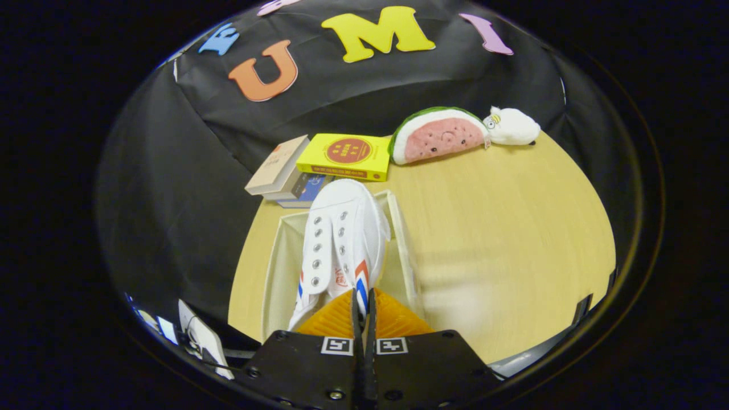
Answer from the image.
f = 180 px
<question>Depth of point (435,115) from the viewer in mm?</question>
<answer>395 mm</answer>
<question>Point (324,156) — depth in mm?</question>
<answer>497 mm</answer>
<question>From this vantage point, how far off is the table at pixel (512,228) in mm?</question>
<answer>291 mm</answer>
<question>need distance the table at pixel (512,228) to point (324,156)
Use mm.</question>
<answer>519 mm</answer>
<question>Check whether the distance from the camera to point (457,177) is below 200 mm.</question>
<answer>no</answer>
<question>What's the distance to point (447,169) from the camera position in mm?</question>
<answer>452 mm</answer>
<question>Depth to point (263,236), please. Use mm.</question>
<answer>516 mm</answer>
